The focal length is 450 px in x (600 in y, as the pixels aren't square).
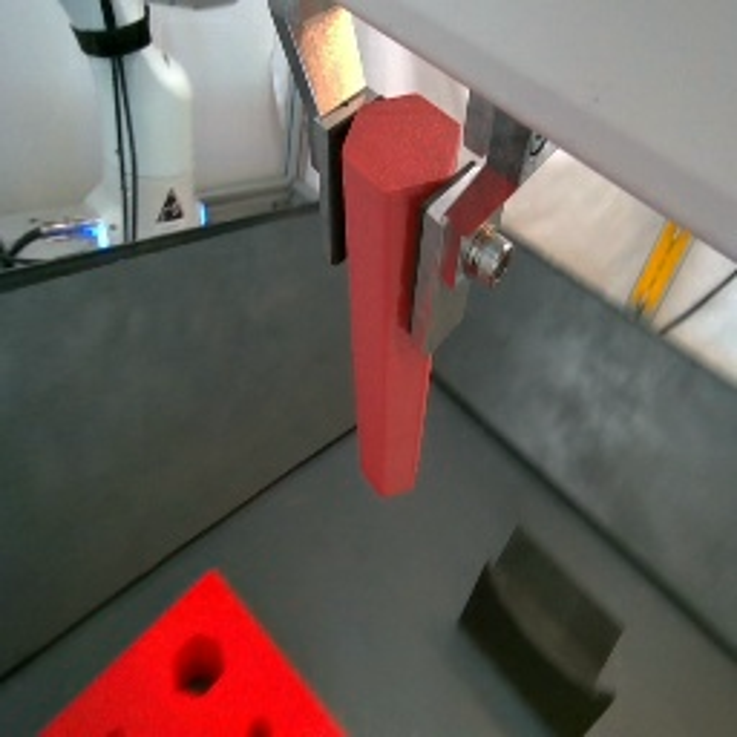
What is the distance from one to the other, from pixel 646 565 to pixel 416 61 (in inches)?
27.83

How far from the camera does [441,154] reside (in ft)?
0.390

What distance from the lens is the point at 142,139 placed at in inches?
21.29

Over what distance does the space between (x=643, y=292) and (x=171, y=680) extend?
0.670 meters

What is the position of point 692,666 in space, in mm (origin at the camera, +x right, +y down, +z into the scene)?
(348, 231, 467)

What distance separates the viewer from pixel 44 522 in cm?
35.2

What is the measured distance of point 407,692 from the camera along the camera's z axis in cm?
39.0

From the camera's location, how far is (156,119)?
53.6cm

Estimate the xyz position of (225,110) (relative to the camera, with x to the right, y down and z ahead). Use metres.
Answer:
(-0.293, -0.429, 0.981)

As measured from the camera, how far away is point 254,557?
17.29 inches

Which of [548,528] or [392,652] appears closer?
[392,652]

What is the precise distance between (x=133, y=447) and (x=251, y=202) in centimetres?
68.7

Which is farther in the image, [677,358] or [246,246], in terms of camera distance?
[677,358]

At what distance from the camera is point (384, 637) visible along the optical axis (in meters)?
0.417

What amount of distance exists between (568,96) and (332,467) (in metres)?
0.481

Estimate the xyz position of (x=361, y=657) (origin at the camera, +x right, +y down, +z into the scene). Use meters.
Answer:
(0.001, 0.191, 0.400)

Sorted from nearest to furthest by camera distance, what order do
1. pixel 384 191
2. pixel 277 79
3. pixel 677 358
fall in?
pixel 384 191 < pixel 677 358 < pixel 277 79

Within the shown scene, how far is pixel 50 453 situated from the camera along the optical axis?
358 millimetres

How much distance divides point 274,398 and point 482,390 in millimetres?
306

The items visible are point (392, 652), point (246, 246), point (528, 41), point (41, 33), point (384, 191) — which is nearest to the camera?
point (528, 41)

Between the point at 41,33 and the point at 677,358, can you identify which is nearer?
the point at 677,358

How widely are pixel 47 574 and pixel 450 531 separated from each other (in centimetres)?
38.4

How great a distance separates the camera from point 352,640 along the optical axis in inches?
16.07
